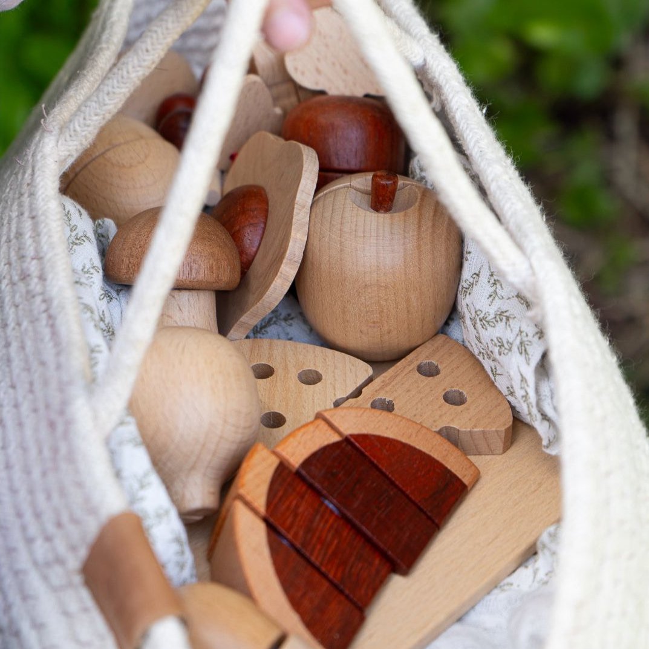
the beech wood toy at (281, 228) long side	7.1cm
